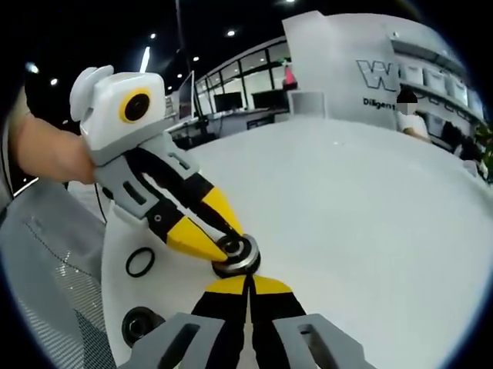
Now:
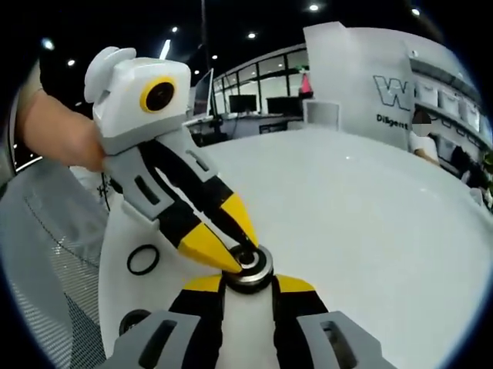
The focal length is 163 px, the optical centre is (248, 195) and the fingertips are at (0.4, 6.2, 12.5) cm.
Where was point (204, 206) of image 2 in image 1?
[188, 202]
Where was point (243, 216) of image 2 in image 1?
[225, 207]
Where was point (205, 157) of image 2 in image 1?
[186, 157]
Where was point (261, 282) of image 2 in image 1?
[248, 268]
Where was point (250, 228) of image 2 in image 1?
[233, 218]
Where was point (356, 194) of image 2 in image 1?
[342, 178]
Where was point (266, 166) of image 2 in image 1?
[251, 160]
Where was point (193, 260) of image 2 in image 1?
[183, 254]
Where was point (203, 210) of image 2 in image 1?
[189, 206]
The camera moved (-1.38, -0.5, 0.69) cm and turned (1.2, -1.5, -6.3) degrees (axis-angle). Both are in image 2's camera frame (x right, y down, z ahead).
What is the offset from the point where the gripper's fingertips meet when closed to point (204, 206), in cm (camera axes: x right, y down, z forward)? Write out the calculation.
In image 1: (188, 202)
Lens distortion: too large to triangulate
Estimated depth ≈ 13.2 cm
Right of the camera = (x - centre x) · depth / focal length = (204 - 248) · 13.2 / 163 = -3.6 cm
Down from the camera = (y - centre y) · depth / focal length = (206 - 195) · 13.2 / 163 = 0.9 cm
Offset = (right, down, depth) - fingertips = (-3.6, 0.9, 13.2) - (0.4, 6.2, 12.5) = (-4.0, -5.3, 0.7) cm
Is that point where the fingertips would close? no
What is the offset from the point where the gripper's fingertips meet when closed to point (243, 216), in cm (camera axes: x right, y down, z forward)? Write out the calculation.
In image 1: (225, 207)
Lens distortion: too large to triangulate
Estimated depth ≈ 13.1 cm
Right of the camera = (x - centre x) · depth / focal length = (243 - 248) · 13.1 / 163 = -0.4 cm
Down from the camera = (y - centre y) · depth / focal length = (216 - 195) · 13.1 / 163 = 1.7 cm
Offset = (right, down, depth) - fingertips = (-0.4, 1.7, 13.1) - (0.4, 6.2, 12.5) = (-0.8, -4.5, 0.6) cm
Is that point where the fingertips would close? no
